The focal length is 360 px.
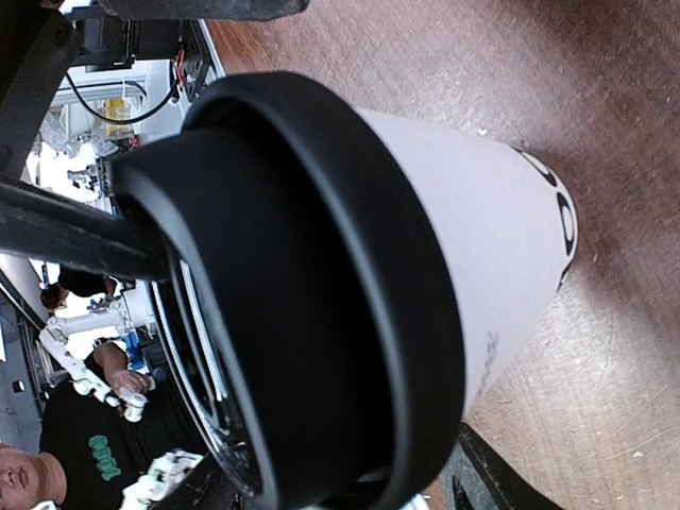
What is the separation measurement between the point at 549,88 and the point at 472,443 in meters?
0.117

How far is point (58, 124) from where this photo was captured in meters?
0.675

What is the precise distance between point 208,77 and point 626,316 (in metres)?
0.396

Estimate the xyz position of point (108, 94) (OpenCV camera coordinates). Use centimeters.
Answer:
(-47.5, -31.9, 56.9)

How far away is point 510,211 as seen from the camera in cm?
6.8

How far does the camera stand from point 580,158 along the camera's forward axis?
0.341ft

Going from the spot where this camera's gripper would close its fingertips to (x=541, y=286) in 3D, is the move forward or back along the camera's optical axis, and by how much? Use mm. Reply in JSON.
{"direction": "back", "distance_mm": 17}

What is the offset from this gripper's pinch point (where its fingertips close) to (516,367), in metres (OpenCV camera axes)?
(0.073, -0.005, 0.048)

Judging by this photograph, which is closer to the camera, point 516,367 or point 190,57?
point 516,367

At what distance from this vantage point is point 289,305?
0.038 metres

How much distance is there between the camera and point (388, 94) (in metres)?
0.164

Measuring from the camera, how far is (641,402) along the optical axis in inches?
3.80

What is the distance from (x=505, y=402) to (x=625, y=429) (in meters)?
0.059

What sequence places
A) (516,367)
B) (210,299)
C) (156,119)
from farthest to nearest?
(156,119), (516,367), (210,299)

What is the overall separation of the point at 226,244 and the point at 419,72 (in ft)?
0.471

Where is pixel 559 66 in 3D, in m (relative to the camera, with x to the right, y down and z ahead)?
(0.075, -0.066, 0.100)

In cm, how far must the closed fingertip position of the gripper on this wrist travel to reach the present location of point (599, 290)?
10.0

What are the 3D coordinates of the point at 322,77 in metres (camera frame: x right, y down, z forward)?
(-0.014, -0.104, 0.197)

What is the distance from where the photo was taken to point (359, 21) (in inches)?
6.50

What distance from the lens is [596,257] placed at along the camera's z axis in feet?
0.350

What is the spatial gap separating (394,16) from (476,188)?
5.25 inches

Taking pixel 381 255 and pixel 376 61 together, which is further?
pixel 376 61

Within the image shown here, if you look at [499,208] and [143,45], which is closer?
[499,208]

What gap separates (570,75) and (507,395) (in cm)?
13.6

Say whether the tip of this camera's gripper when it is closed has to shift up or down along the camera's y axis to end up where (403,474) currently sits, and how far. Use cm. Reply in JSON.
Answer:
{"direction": "up", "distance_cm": 2.4}

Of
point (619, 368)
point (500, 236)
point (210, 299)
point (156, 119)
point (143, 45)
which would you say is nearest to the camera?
point (210, 299)

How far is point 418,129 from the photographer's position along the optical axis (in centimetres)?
6.6
